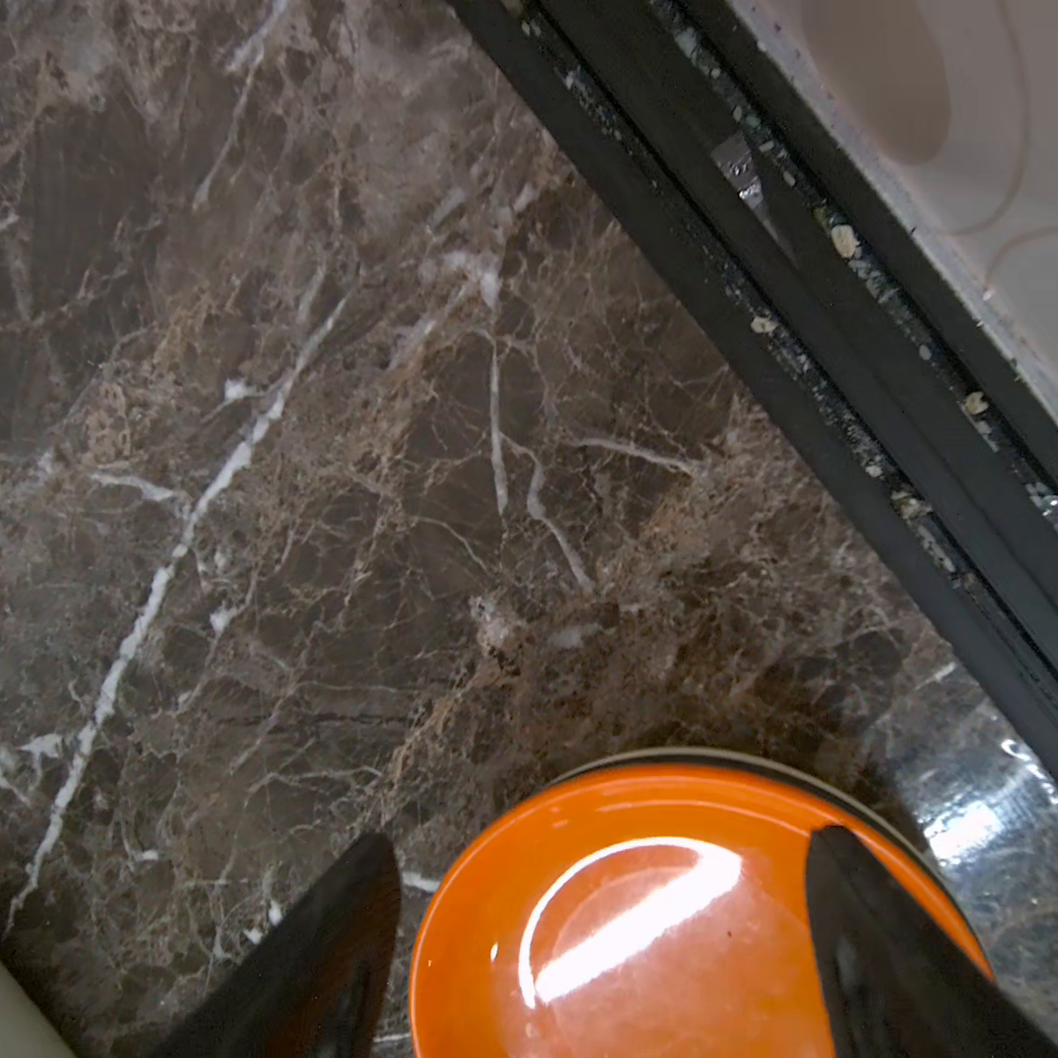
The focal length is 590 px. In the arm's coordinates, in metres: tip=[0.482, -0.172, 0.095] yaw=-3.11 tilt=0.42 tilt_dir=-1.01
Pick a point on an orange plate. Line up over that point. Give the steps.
Orange plate: pixel (614, 931)
Where the gripper would land: (658, 679)
Offset right in the image ≈ -0.011 m
Offset up in the image ≈ -0.069 m
Image right, in the arm's axes = (cos(yaw), sin(yaw)) = (cos(-3.11), sin(-3.11)) = (-1.000, -0.032)
Image up, in the arm's axes = (-sin(yaw), cos(yaw)) = (0.032, -1.000)
Move = offset right · image right + offset up · image up = -0.011 · (-1.000, -0.032) + (-0.069) · (0.032, -1.000) = (0.009, 0.069) m
Target = tip + move = (0.482, -0.172) + (0.009, 0.069) = (0.491, -0.103) m
Distance to move = √(0.009² + 0.069²) = 0.070 m
Lined up before the move (within 0.02 m)? 0.070 ≥ 0.02, so no
